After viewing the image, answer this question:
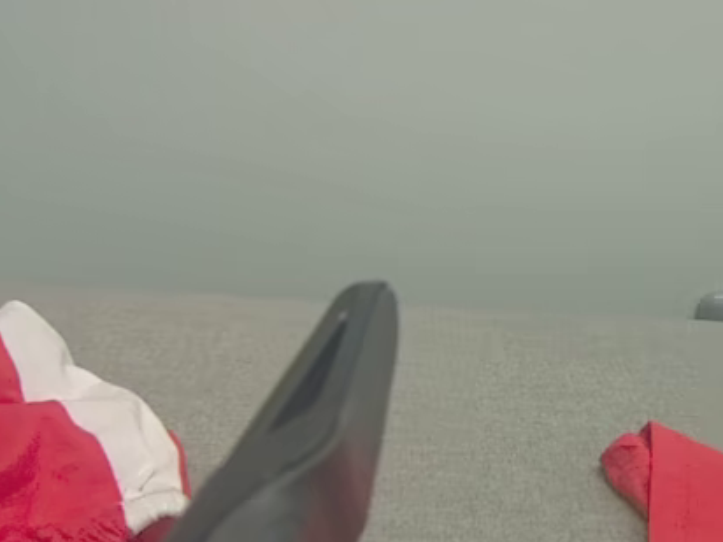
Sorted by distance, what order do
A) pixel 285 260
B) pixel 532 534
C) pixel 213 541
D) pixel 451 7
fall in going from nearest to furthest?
pixel 213 541, pixel 532 534, pixel 451 7, pixel 285 260

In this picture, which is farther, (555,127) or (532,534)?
(555,127)

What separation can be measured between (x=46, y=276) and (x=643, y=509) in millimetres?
618

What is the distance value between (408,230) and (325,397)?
685 mm

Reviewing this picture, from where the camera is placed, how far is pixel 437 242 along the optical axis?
77.5 centimetres

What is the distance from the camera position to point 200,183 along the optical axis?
2.516ft

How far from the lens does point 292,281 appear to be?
2.631 feet

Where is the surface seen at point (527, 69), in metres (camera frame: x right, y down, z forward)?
(0.133, -0.166, 0.694)

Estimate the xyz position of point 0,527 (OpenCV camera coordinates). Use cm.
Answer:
(-11.6, 8.5, 32.5)

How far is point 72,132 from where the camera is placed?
755 millimetres

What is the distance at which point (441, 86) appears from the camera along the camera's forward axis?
2.325 ft

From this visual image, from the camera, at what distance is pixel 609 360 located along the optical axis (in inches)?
17.41

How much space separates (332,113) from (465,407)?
38.7 cm

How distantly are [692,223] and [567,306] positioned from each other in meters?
0.140

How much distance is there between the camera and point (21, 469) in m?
0.342

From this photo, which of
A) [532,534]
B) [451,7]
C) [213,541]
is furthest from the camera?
[451,7]

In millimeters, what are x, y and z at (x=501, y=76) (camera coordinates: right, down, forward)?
(112, -160, 699)

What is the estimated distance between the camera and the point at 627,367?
435 mm

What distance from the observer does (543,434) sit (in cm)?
38.0

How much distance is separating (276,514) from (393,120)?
0.664 metres

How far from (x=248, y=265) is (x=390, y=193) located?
0.141 m

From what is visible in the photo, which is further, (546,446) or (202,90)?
(202,90)

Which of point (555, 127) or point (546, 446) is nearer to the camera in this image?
point (546, 446)
